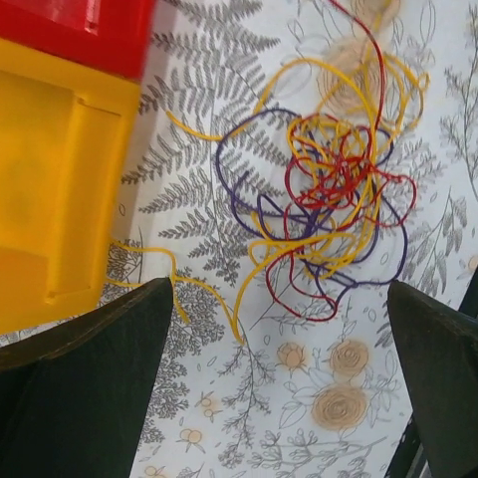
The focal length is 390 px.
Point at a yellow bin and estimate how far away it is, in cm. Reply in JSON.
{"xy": [54, 119], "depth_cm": 20.3}
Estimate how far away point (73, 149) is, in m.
0.169
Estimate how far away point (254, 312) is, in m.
0.248
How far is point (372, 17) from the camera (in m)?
0.203
